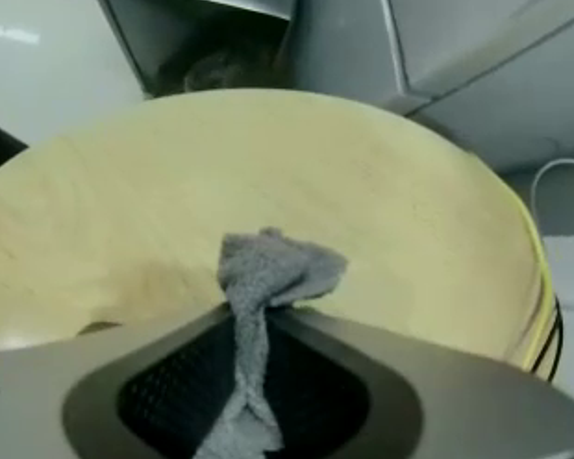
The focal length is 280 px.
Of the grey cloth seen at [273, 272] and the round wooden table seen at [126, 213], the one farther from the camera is the round wooden table.
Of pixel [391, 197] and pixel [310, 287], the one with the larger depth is pixel [391, 197].
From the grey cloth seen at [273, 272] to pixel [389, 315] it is 116 millimeters.
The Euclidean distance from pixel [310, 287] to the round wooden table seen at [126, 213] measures 106 millimeters.
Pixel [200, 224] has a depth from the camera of 152 millimeters.
